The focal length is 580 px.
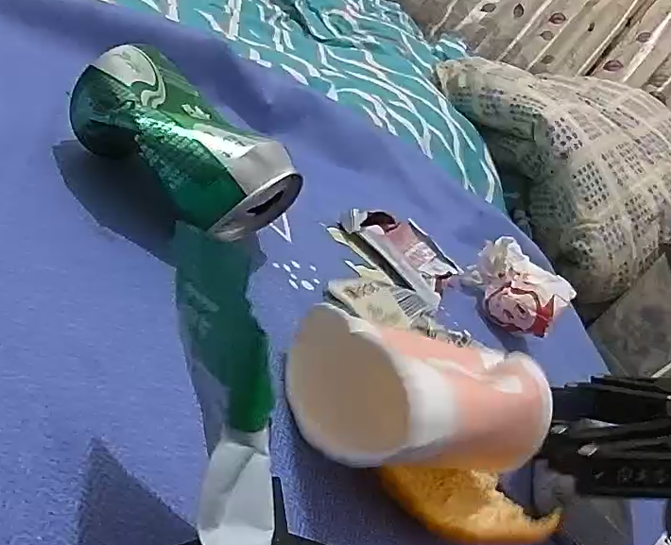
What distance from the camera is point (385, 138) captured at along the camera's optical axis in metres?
0.54

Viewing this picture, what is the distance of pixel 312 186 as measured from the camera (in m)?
0.41

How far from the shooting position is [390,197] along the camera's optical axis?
50.0 centimetres

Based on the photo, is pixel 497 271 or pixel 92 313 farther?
pixel 497 271

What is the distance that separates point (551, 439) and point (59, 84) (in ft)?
1.04

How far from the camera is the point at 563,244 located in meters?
0.79

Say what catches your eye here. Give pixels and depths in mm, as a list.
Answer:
- dented green can [181, 144]: 219 mm
- pink paper cup [413, 395]: 158 mm

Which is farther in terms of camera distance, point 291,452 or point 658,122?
point 658,122

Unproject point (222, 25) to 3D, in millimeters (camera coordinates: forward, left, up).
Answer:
(653, 125, 305)

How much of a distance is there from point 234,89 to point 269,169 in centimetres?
20.3

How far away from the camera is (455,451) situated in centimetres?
17.3

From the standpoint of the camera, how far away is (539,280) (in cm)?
42.2

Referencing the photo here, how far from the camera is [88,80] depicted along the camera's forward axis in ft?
0.77

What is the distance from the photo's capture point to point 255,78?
0.42m

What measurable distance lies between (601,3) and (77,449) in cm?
162.4

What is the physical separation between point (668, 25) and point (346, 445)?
1.53 m

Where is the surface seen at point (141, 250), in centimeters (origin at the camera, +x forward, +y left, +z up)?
(22.8, 7.8, 1.0)

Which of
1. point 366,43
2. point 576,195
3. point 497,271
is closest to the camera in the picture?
point 497,271
